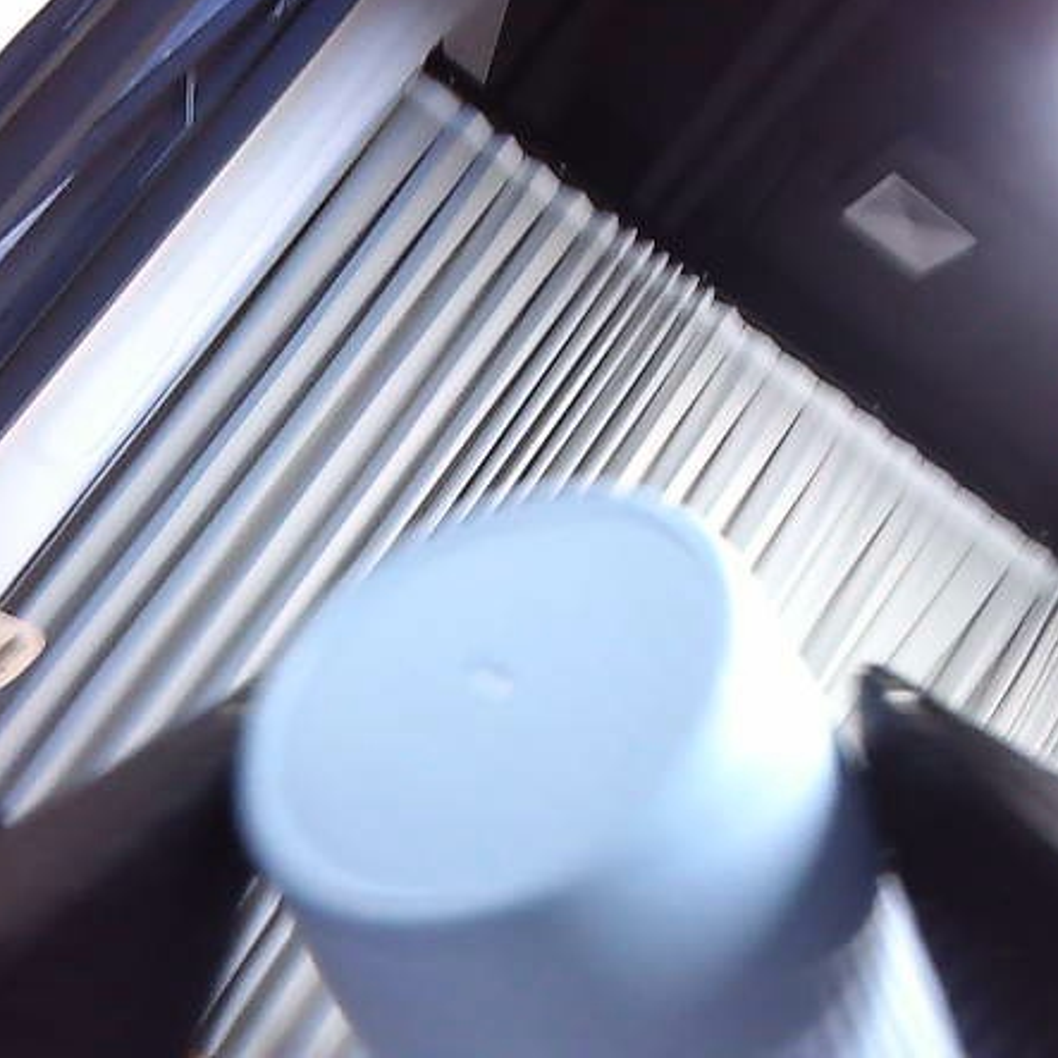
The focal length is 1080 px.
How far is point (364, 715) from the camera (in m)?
0.11
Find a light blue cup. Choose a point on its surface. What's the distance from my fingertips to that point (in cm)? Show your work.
Where the fingertips would meet: at (568, 705), depth ≈ 13.3 cm
Light blue cup: at (555, 813), depth ≈ 9.3 cm
Ahead = object depth − fingertip depth = 9.3 − 13.3 = -4.0 cm
Right of the fingertips ≈ -0.1 cm
Down from the fingertips ≈ 0.1 cm
Total distance = √(ahead² + right² + down²) = √((-4.0)² + (-0.1)² + 0.1²) = 4.0 cm
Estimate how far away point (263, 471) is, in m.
2.71
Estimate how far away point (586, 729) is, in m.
0.10
